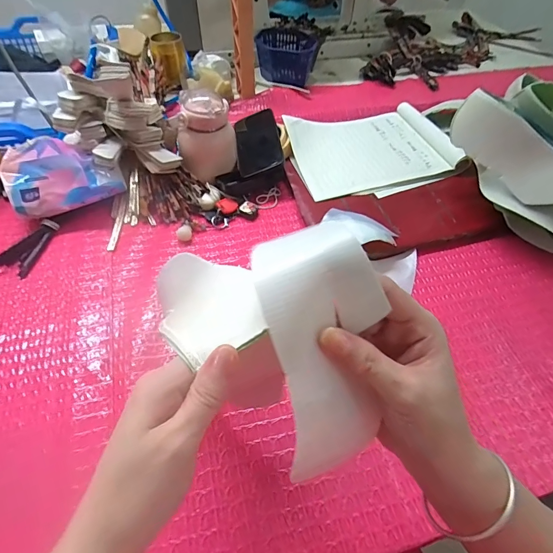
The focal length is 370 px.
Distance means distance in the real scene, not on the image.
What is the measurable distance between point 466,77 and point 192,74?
24.98 inches

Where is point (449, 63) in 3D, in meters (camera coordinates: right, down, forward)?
(0.409, -0.506, 0.877)

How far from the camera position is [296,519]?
34.0 cm

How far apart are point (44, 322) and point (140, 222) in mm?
196

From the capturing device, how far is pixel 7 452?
36.7 centimetres

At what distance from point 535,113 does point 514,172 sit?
8.6cm

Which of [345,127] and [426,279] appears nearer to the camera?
[426,279]

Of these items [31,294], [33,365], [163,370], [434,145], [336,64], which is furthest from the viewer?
[336,64]

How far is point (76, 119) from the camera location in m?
0.537

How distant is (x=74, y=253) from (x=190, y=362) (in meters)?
0.419

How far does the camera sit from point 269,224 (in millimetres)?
582

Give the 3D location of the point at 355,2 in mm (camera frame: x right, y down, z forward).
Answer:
(193, -670, 906)

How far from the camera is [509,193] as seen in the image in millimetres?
524

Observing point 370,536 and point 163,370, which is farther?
point 370,536

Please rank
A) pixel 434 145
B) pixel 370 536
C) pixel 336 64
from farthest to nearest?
pixel 336 64
pixel 434 145
pixel 370 536

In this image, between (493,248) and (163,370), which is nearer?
(163,370)

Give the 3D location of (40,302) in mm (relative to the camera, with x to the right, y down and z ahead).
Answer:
(-303, 33, 474)

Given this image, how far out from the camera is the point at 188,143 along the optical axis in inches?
22.83

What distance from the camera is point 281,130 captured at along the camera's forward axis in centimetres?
64.9

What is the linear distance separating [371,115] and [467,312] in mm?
447

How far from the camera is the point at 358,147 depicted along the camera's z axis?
0.669 meters

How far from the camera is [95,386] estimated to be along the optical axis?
407 mm

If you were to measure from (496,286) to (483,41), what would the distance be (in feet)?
2.742
